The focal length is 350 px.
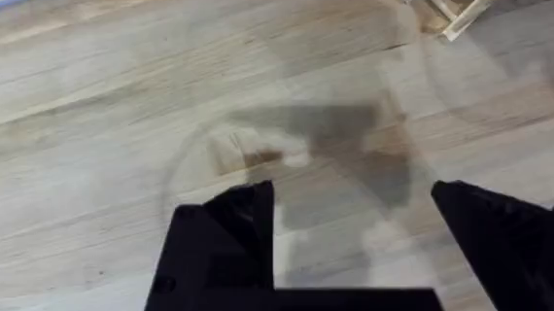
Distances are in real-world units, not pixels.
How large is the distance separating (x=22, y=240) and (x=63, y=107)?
6.86 inches

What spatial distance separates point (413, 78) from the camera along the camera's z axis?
1.406 feet

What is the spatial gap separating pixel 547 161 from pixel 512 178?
4.5 centimetres

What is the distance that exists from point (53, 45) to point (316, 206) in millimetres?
377

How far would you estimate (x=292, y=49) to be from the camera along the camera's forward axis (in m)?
0.430

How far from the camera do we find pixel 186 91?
17.02 inches

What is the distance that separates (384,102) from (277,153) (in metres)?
0.142

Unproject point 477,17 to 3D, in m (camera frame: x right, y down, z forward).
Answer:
(0.238, -0.163, 0.427)

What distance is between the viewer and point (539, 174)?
1.402 ft

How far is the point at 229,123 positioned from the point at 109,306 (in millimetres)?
273

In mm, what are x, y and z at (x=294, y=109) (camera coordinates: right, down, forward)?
(21, -56, 431)

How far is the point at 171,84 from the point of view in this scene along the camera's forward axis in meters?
0.433

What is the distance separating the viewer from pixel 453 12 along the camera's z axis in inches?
16.71

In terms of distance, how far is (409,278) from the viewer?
0.431 metres

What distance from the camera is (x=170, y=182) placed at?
17.07 inches

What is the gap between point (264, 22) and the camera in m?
0.430

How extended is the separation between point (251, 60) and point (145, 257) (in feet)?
0.901

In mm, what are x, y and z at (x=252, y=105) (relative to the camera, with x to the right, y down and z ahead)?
(-30, -61, 432)
